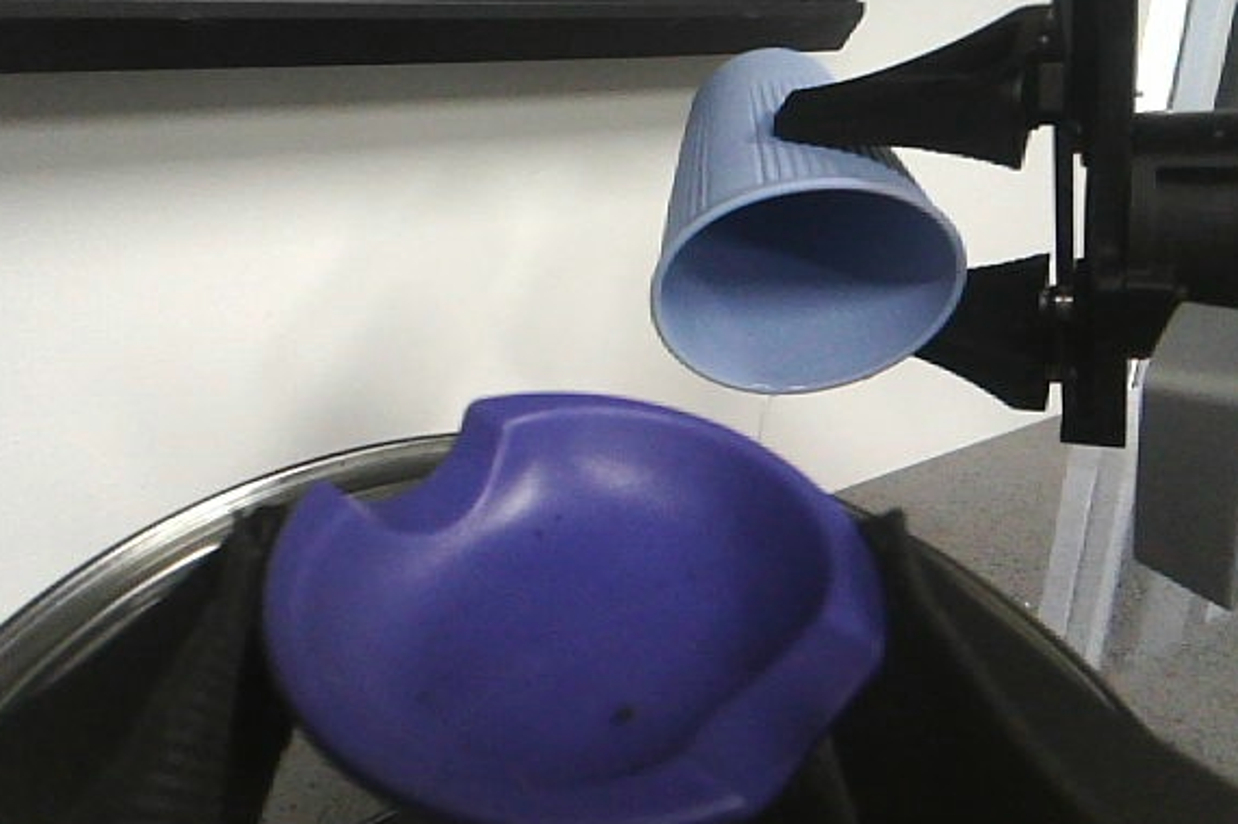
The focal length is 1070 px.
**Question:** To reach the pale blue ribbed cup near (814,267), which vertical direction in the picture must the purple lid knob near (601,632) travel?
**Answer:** up

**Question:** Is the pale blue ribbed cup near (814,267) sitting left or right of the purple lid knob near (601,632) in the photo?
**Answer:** right

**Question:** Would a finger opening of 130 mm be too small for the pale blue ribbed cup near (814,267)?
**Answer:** no

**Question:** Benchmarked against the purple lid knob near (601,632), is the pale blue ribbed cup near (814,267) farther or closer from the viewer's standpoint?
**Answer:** farther

